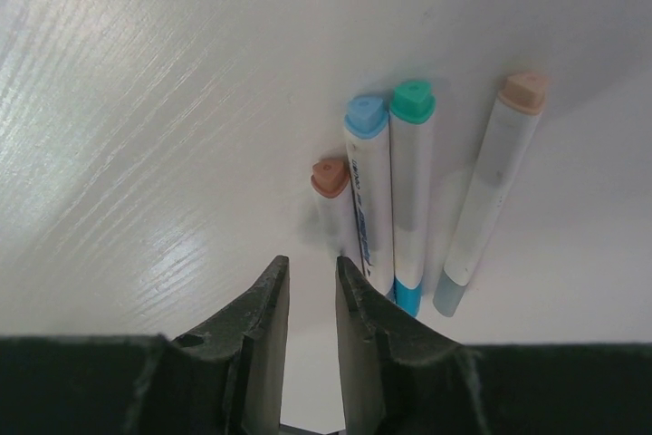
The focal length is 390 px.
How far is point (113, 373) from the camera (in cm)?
3.2
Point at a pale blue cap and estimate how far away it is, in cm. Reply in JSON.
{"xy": [368, 113], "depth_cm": 10.8}
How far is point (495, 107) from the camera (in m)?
0.11
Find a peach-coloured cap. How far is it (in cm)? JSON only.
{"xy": [522, 92], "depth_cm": 10.4}
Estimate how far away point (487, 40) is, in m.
0.10
